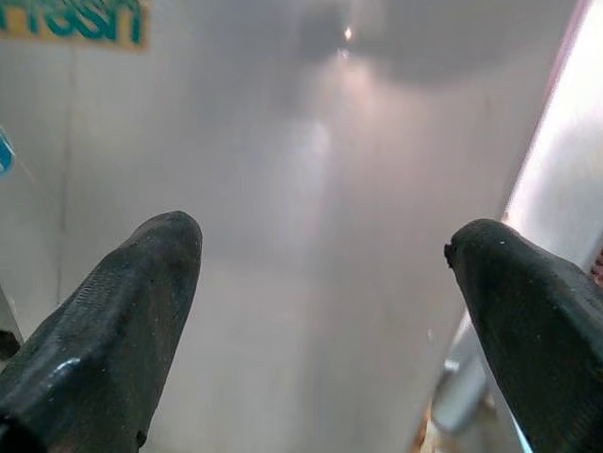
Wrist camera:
depth at the spot at pixel (298, 109):
8.0 inches
farther of the spot at pixel (280, 303) and the spot at pixel (276, 127):
The spot at pixel (280, 303)
closer one (the spot at pixel (344, 73), the spot at pixel (344, 249)):
The spot at pixel (344, 73)
depth to the spot at pixel (46, 44):
8.5 inches
the spot at pixel (430, 142) z-depth:
7.8 inches
